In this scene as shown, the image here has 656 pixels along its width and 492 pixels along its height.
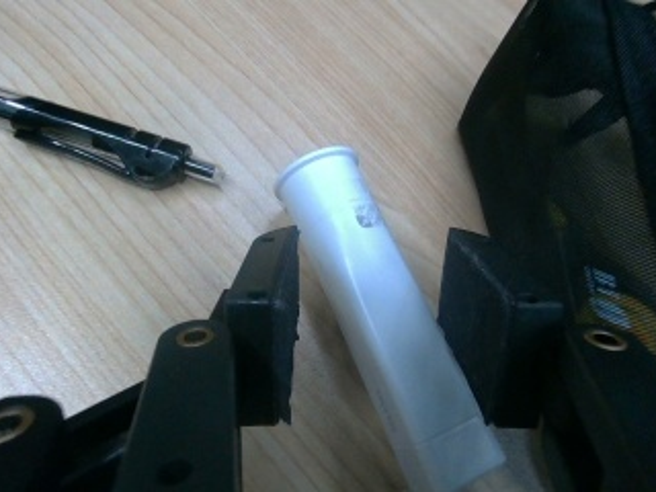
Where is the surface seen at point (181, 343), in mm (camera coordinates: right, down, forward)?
(-22, 15, 67)

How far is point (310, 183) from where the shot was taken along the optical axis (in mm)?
115

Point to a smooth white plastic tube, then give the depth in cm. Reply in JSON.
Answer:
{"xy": [376, 298], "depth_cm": 11.1}

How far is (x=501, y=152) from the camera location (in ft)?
0.471

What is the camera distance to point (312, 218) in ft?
0.368

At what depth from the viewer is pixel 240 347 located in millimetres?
72

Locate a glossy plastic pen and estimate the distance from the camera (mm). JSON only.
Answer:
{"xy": [56, 128], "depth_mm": 129}

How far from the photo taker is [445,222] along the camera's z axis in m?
0.151

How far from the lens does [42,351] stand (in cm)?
11.0

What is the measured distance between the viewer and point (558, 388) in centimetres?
6.8

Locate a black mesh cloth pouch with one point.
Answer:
[650, 185]

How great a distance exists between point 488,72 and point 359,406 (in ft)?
0.369

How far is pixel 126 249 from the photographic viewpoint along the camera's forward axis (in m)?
0.125

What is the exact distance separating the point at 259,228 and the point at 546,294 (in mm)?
86

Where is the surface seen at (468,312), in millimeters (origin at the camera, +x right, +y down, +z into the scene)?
(27, 13, 86)

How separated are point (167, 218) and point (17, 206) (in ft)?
0.133

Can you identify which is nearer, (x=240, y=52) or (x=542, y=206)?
(x=542, y=206)

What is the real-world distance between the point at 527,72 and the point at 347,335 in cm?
9.1

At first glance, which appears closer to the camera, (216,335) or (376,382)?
(216,335)

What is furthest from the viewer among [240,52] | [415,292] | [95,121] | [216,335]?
[240,52]
